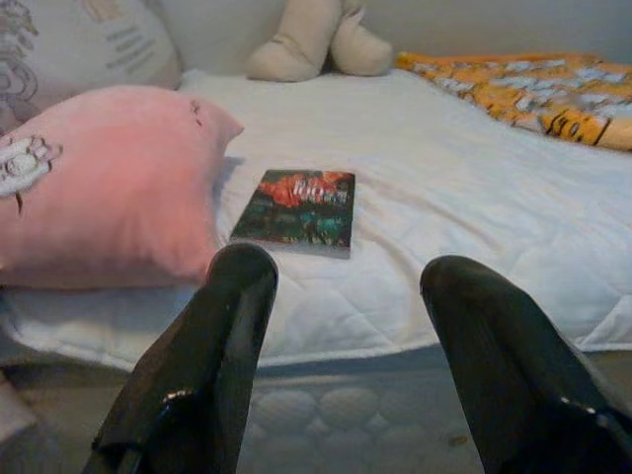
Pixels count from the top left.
how far apart point [591, 71] and point [13, 383]
[meters]
1.623 meters
Am I right that point [271, 267] is closer to the camera than point [147, 162], or not? Reply YES or NO.
YES
Which one is more distant from the lens: point [605, 259] or point [308, 109]?
point [308, 109]
